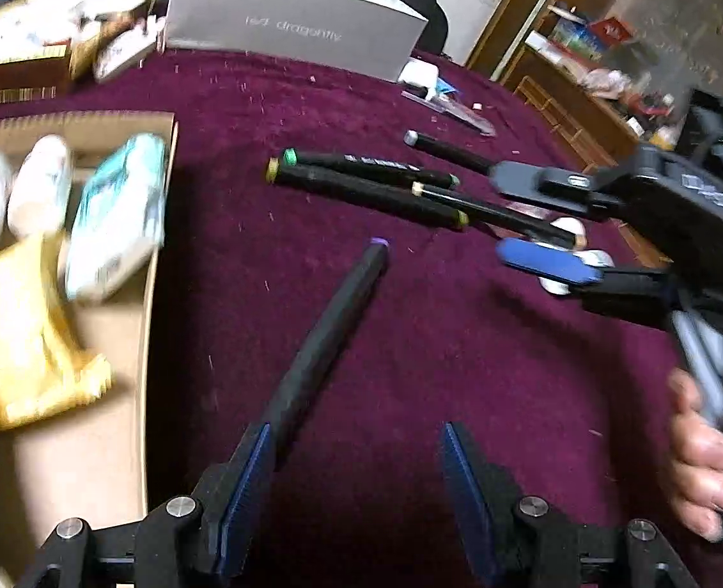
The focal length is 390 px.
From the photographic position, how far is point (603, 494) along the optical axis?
189mm

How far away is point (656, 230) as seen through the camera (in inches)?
4.80

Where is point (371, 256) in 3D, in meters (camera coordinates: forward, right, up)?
(0.221, 0.005, 0.021)

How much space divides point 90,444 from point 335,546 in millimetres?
103

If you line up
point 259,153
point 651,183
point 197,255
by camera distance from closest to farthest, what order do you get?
point 651,183 → point 197,255 → point 259,153

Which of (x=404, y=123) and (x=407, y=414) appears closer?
(x=407, y=414)

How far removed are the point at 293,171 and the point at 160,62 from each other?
226mm

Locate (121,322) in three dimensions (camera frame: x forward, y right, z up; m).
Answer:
(0.147, -0.104, -0.010)

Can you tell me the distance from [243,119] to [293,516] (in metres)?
0.276

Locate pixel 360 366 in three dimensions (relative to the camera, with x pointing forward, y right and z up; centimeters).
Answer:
(18.4, 0.0, -3.4)

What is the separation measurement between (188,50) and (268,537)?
1.431 ft

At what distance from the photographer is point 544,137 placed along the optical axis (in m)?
0.539

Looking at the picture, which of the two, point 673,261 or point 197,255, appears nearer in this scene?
point 673,261

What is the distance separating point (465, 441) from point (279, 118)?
28.7 centimetres

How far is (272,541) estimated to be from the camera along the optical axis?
0.122 meters

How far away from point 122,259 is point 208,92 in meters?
0.232

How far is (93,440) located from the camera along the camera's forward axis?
0.376 ft

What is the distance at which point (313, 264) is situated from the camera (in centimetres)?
21.3

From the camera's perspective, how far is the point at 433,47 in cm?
132.7

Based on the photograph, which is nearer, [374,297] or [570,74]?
[374,297]

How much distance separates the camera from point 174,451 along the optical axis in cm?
12.9

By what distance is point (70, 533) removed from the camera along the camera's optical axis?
0.178 feet

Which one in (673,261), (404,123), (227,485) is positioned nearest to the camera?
(227,485)
